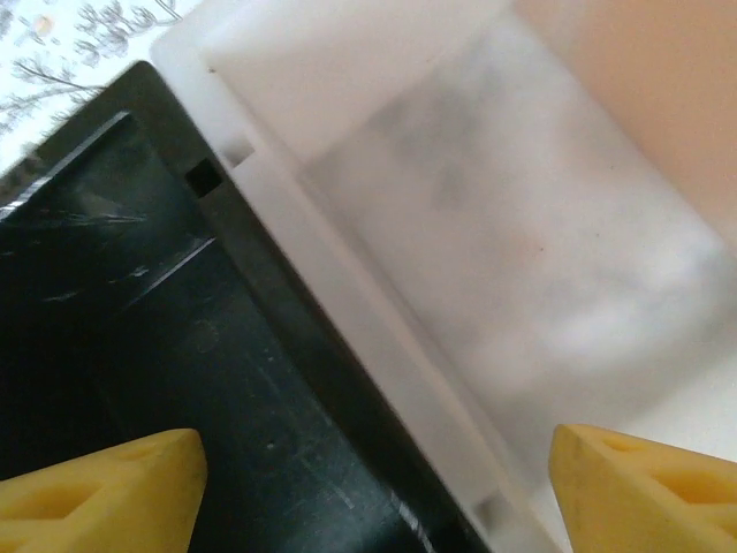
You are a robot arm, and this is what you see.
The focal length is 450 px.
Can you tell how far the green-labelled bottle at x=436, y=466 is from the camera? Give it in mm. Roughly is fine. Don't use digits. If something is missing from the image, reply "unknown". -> unknown
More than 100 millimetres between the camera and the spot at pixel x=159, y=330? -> Yep.
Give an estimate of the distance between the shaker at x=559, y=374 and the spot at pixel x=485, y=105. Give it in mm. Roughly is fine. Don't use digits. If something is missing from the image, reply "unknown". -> unknown
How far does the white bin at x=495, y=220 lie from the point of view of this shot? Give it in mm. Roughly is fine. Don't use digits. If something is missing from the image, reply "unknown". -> One hundred sixty-four millimetres.
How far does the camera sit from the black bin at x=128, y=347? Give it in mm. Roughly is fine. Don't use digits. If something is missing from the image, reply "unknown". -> One hundred eighty-one millimetres.
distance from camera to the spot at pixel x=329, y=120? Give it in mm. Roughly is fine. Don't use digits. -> One hundred seventy-eight millimetres.
